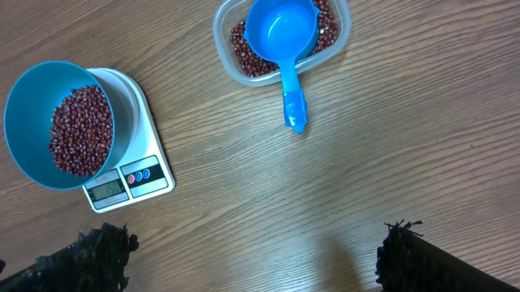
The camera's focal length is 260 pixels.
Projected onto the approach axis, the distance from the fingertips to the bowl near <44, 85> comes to 29.4 centimeters.
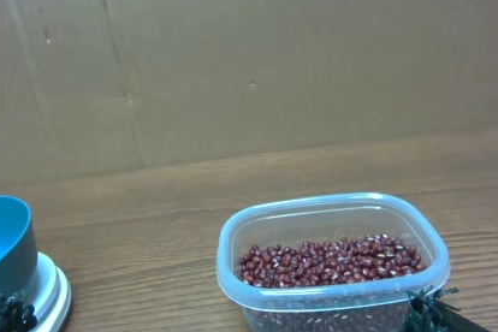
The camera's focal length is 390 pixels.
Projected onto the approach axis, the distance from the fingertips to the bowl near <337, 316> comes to 12.5 centimeters.
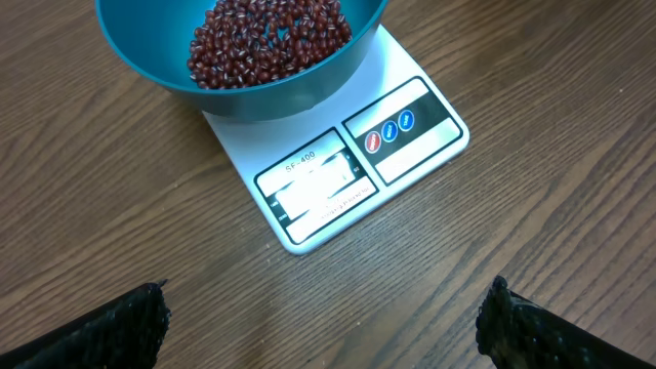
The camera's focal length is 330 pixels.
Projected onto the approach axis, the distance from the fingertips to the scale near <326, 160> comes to 14.4 centimeters.
